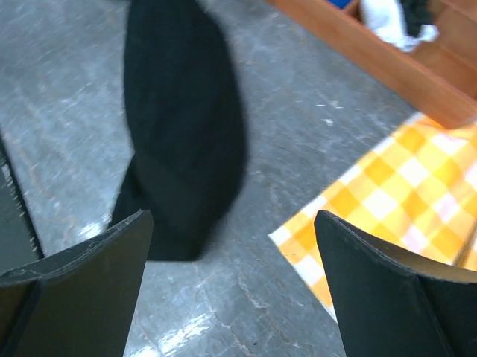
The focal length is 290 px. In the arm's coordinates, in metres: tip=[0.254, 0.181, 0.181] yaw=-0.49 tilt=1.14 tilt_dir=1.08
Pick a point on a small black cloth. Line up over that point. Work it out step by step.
Small black cloth: pixel (418, 16)
Going straight down, the gripper lands at: (237, 241)
Gap right in the picture ≈ 0.194 m
Gap up in the picture ≈ 0.225 m
Picture right, in the arm's axes = (cos(yaw), sin(yaw)) = (cos(-0.49), sin(-0.49)) = (0.882, -0.471)
Picture up, in the arm's axes = (-sin(yaw), cos(yaw)) = (0.471, 0.882)
Move = gap right · picture right + gap up · picture up = 0.194 · (0.882, -0.471) + 0.225 · (0.471, 0.882) = (0.277, 0.107) m
New position = tip + move = (0.254, 0.181) + (0.277, 0.107) = (0.531, 0.288) m
Length of the move = √(0.277² + 0.107²) = 0.297 m
Lined up to begin with (within 0.02 m)? 0.297 ≥ 0.02, so no
